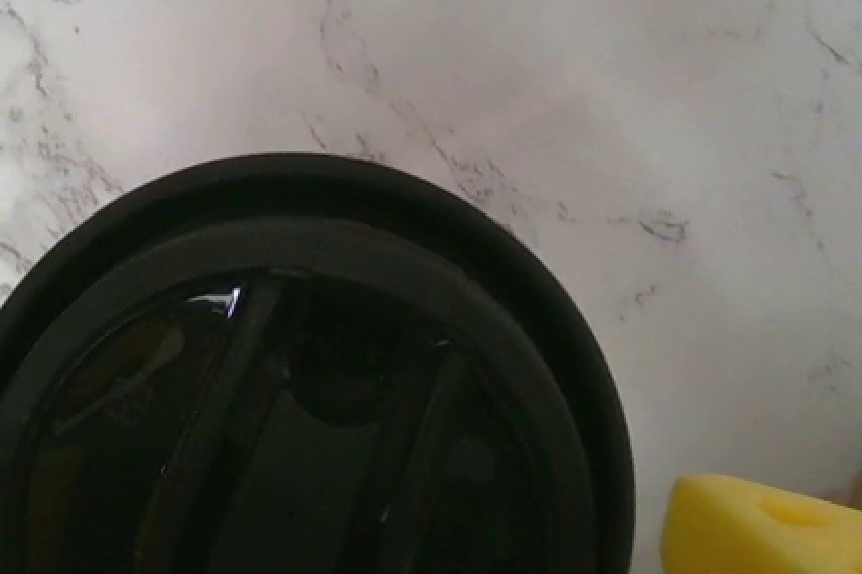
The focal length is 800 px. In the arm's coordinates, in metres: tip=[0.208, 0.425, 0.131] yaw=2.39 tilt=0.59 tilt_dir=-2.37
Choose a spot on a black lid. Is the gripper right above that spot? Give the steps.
Black lid: at (284, 425)
Spot straight below the gripper: (318, 511)
Error right in the image: about -0.004 m
Error up in the image: about 0.010 m
Image right, in the arm's axes = (cos(yaw), sin(yaw)) = (cos(2.39), sin(2.39)) = (-0.731, 0.683)
Image up, in the arm's axes = (-sin(yaw), cos(yaw)) = (-0.683, -0.731)
Move = error right * image right + error up * image up = -0.004 * (-0.731, 0.683) + 0.010 * (-0.683, -0.731) = (-0.004, -0.010) m
New position = tip + move = (0.208, 0.425) + (-0.004, -0.010) = (0.204, 0.415) m
Length of the move = sqrt((-0.004)^2 + (-0.010)^2) = 0.011 m
Lined up (within 0.02 m)? 0.011 < 0.02, so yes
